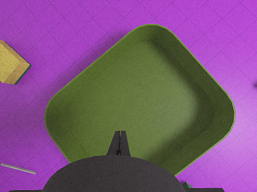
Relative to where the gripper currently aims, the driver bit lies 9.0 inches to the left and 6.9 inches down.
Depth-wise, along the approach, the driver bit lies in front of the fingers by 4.3 inches.
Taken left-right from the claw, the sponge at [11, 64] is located 9.0 inches to the left.
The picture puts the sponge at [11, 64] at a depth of 11.6 inches.
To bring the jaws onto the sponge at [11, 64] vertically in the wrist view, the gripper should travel 1.4 inches up.
